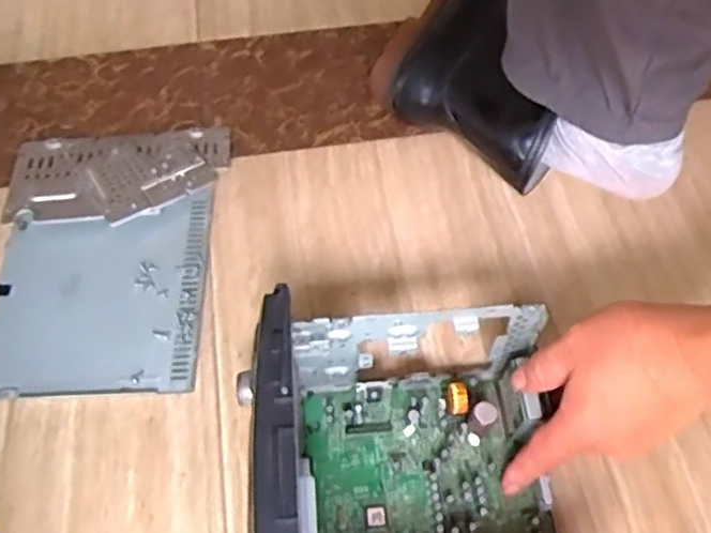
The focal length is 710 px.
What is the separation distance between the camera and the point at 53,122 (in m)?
0.654

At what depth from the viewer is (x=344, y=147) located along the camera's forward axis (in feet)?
2.060

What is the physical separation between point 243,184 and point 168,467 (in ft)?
0.796

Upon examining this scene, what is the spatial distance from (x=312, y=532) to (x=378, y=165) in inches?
13.02

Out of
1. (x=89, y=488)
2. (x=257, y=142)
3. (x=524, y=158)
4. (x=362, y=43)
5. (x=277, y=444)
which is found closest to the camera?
(x=277, y=444)

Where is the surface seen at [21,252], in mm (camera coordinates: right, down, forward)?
(-260, -11, 576)

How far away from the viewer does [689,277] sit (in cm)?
54.8

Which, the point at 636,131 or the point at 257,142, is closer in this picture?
the point at 636,131

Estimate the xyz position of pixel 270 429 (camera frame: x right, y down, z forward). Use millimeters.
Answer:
(-43, 83, 366)

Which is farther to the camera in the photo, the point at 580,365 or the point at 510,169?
the point at 510,169

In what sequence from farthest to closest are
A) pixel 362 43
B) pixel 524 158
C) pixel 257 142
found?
pixel 362 43 → pixel 257 142 → pixel 524 158

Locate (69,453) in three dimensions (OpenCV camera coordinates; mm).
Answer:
(-192, 126, 492)

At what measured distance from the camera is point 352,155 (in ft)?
2.043

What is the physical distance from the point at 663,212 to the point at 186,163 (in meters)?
0.400

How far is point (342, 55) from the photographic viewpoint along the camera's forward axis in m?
0.694

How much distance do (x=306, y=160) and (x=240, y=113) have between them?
0.083 metres

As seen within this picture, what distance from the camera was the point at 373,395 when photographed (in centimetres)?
46.5

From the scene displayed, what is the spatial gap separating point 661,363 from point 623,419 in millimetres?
39

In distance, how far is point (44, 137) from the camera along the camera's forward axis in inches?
25.25

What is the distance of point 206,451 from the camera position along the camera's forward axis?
1.613 feet

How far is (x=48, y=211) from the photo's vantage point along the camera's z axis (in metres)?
0.587

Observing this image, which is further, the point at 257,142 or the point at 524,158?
the point at 257,142

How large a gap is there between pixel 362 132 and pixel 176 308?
0.748ft
